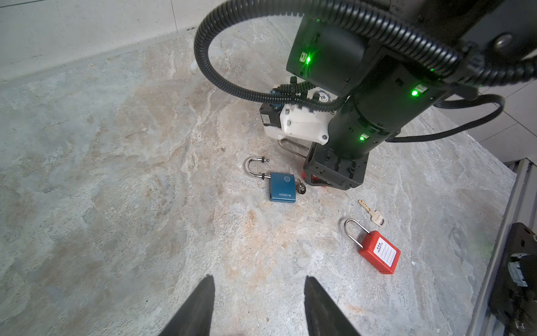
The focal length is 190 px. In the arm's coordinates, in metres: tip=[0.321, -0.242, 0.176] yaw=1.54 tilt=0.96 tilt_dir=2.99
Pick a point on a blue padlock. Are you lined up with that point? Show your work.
Blue padlock: pixel (282, 181)
Going straight down, the gripper lands at: (234, 286)
Error right in the image ≈ 0.066 m
Error up in the image ≈ 0.135 m
Image right, in the arm's axes = (cos(yaw), sin(yaw)) = (cos(1.54), sin(1.54)) = (0.031, 1.000)
Image up, in the arm's axes = (-sin(yaw), cos(yaw)) = (-1.000, 0.031)
Move = error right × image right + error up × image up = 0.066 × (0.031, 1.000) + 0.135 × (-1.000, 0.031) = (-0.133, 0.070) m
New position = tip + move = (0.321, -0.242) + (-0.133, 0.070) = (0.188, -0.172) m
Distance to move = √((-0.133)² + 0.070²) = 0.150 m
Lined up (within 0.02 m)? 0.150 ≥ 0.02, so no
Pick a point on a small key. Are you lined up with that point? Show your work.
Small key: pixel (377, 218)
Going straight down, the gripper lands at: (234, 286)
Error right in the image ≈ 0.238 m
Error up in the image ≈ 0.091 m
Image right, in the arm's axes = (cos(yaw), sin(yaw)) = (cos(1.54), sin(1.54)) = (0.031, 1.000)
Image up, in the arm's axes = (-sin(yaw), cos(yaw)) = (-1.000, 0.031)
Move = error right × image right + error up × image up = 0.238 × (0.031, 1.000) + 0.091 × (-1.000, 0.031) = (-0.084, 0.241) m
New position = tip + move = (0.321, -0.242) + (-0.084, 0.241) = (0.237, -0.001) m
Distance to move = √((-0.084)² + 0.241²) = 0.255 m
Lined up (within 0.02 m)? 0.255 ≥ 0.02, so no
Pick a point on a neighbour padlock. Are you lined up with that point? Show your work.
Neighbour padlock: pixel (379, 251)
Going straight down, the gripper lands at: (234, 286)
Error right in the image ≈ 0.209 m
Error up in the image ≈ 0.039 m
Image right, in the arm's axes = (cos(yaw), sin(yaw)) = (cos(1.54), sin(1.54)) = (0.031, 1.000)
Image up, in the arm's axes = (-sin(yaw), cos(yaw)) = (-1.000, 0.031)
Move = error right × image right + error up × image up = 0.209 × (0.031, 1.000) + 0.039 × (-1.000, 0.031) = (-0.033, 0.210) m
New position = tip + move = (0.321, -0.242) + (-0.033, 0.210) = (0.288, -0.032) m
Distance to move = √((-0.033)² + 0.210²) = 0.213 m
Lined up (within 0.02 m)? 0.213 ≥ 0.02, so no
